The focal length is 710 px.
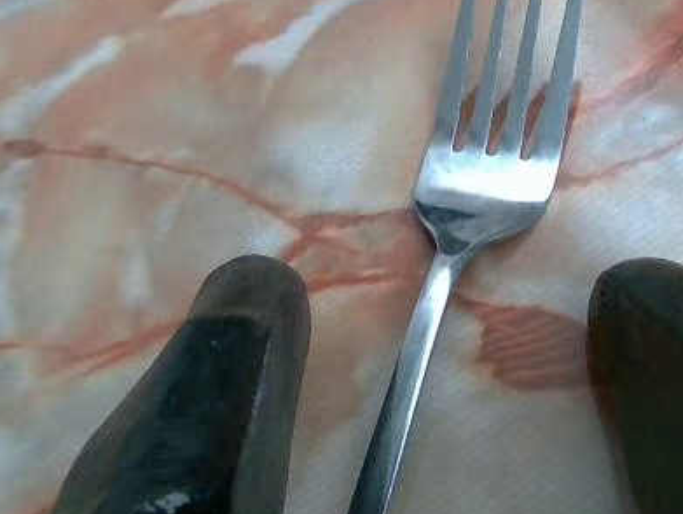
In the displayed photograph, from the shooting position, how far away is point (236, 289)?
93 mm

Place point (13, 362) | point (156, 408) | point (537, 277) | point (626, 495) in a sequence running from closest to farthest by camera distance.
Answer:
point (156, 408)
point (626, 495)
point (537, 277)
point (13, 362)

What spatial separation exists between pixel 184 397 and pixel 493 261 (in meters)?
0.064

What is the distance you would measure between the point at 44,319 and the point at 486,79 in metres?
0.096

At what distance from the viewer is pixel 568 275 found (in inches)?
4.32

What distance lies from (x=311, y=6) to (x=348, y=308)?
0.078 m

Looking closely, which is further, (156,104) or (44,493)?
(156,104)

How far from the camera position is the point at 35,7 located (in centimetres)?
19.7

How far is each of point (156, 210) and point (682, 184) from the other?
9.8cm

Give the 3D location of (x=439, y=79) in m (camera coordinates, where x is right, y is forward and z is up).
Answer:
(0.019, 0.139, 0.034)

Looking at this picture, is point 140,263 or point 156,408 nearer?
point 156,408

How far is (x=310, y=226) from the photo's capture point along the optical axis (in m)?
0.131

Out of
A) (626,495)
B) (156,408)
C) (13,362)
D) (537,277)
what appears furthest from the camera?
(13,362)

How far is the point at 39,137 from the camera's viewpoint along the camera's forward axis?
16.9cm

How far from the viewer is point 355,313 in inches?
4.65

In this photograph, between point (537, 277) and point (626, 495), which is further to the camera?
point (537, 277)

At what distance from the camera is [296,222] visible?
5.22 inches

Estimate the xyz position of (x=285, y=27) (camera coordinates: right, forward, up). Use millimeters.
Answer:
(-12, 162, 51)

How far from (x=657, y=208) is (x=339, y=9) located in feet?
0.274

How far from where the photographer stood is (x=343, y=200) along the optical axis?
132 millimetres

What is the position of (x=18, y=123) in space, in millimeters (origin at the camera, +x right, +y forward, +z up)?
(-77, 174, 31)

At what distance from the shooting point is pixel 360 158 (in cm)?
13.5
